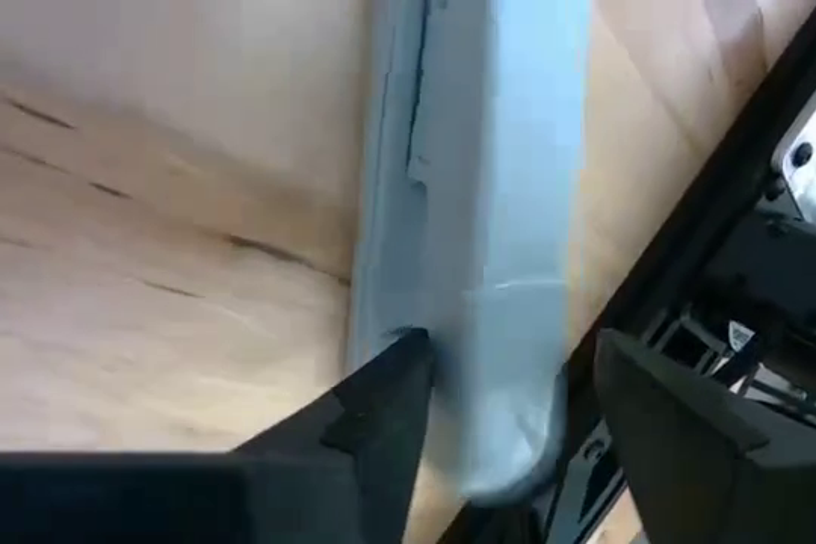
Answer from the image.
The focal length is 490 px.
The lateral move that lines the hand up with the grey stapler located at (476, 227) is 11 mm to the left.
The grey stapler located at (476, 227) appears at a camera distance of 91 mm.
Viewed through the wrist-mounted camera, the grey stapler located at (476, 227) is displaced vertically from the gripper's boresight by 31 mm up.
